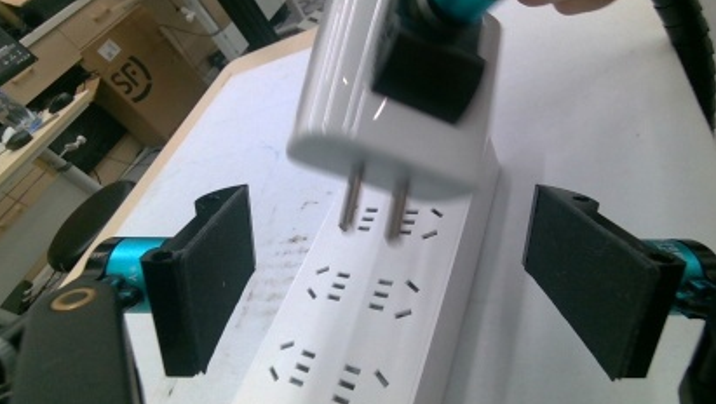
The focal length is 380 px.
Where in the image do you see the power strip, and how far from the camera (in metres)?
(378, 316), 0.175 metres

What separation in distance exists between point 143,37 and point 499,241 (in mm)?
3018

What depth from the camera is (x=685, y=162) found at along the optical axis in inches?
7.49

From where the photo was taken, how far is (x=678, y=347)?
145 mm

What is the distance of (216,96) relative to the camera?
0.556 metres

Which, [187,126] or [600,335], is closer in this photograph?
[600,335]

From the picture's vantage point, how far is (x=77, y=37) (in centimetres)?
243.3

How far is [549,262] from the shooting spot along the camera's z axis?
0.321ft

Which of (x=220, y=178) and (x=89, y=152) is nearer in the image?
(x=220, y=178)

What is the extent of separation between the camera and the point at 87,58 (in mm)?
2270

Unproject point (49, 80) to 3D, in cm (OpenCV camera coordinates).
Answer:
(-191.7, -75.3, 232.4)

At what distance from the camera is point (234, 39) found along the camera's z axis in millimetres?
2583

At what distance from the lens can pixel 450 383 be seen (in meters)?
0.171

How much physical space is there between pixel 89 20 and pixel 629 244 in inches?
128.38

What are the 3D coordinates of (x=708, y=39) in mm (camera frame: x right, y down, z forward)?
(213, -99, 231)

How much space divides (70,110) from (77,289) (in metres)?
2.203

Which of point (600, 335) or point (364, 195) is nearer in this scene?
point (600, 335)

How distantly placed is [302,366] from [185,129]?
0.455 m
